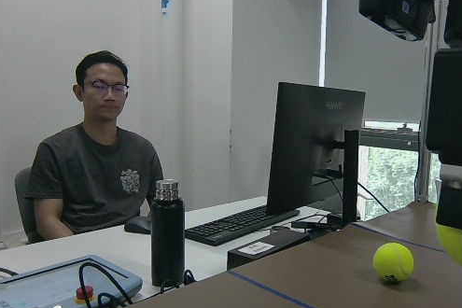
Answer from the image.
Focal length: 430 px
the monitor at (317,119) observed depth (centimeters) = 114.3
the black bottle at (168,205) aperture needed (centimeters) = 6.6
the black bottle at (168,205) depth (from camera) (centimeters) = 91.6
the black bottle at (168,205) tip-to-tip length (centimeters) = 22.7
